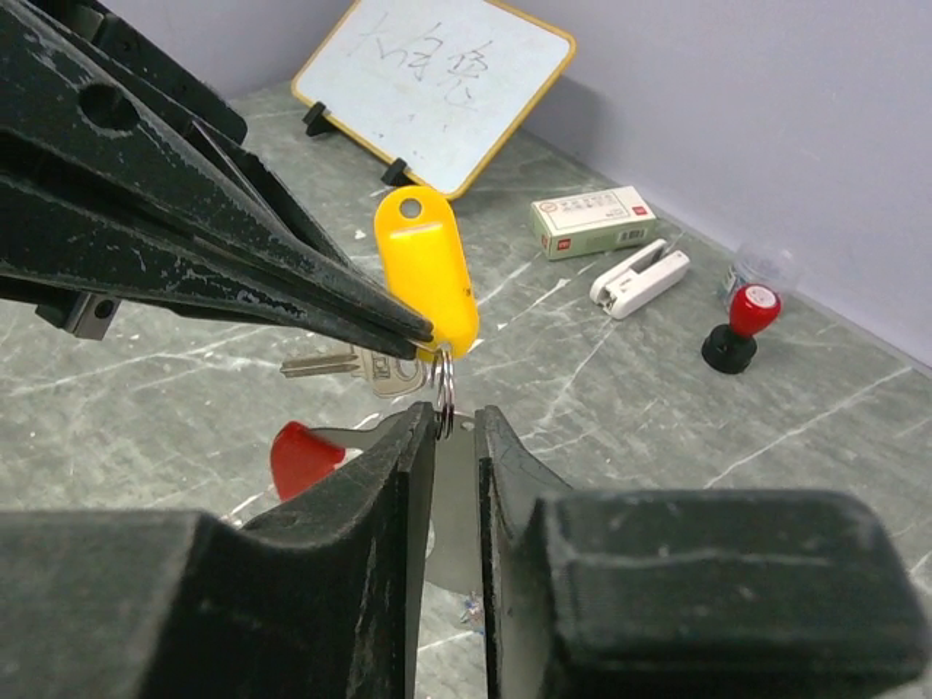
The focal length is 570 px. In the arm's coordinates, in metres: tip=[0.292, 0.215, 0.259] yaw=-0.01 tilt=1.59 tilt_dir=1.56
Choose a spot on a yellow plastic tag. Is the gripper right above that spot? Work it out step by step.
Yellow plastic tag: pixel (415, 222)
Spot straight below the gripper: (447, 646)
Offset right in the picture ≈ -0.015 m
Offset up in the picture ≈ 0.039 m
Picture right, in the arm's axes = (cos(yaw), sin(yaw)) = (cos(-0.01), sin(-0.01)) = (1.000, -0.010)
Picture up, in the arm's axes = (-sin(yaw), cos(yaw)) = (0.010, 1.000)
Move = offset right × picture right + offset up × picture up = -0.015 × (1.000, -0.010) + 0.039 × (0.010, 1.000) = (-0.015, 0.039) m
Goal = tip + move = (0.292, 0.215) + (-0.015, 0.039) = (0.277, 0.254) m
Length of the move = √((-0.015)² + 0.039²) = 0.042 m
Lined up (within 0.02 m)? 0.042 ≥ 0.02, so no
